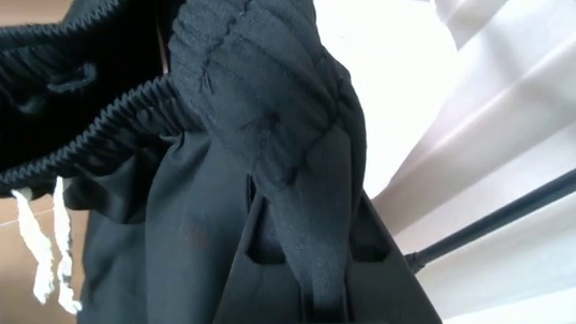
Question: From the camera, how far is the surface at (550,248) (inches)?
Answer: 25.3 inches.

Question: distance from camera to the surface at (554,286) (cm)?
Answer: 64.0 centimetres.

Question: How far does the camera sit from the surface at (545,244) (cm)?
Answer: 65.2 centimetres.

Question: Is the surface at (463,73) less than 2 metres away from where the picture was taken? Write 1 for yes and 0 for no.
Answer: 1

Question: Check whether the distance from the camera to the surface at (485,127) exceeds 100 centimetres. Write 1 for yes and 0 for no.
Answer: 0

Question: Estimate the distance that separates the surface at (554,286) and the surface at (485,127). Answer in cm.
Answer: 31.9 centimetres.

